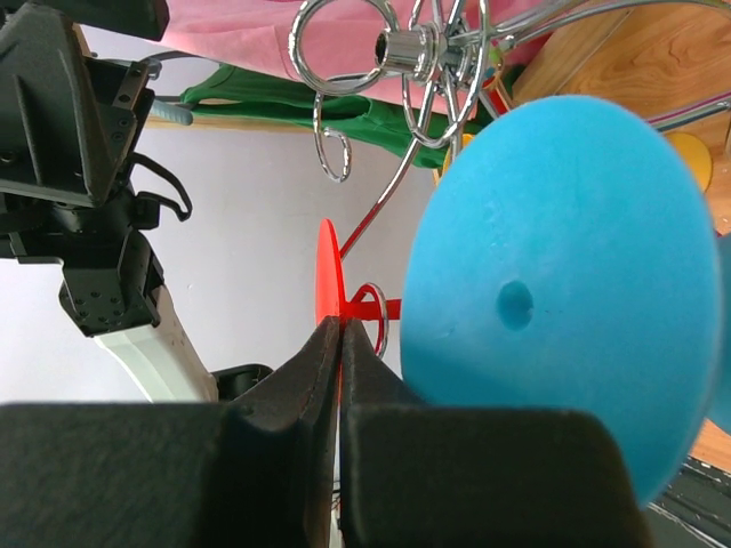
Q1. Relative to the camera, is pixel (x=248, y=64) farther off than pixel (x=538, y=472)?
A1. yes

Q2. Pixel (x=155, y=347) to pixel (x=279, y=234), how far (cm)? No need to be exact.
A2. 51 centimetres

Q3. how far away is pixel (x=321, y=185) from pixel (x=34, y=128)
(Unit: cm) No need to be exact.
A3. 72 centimetres

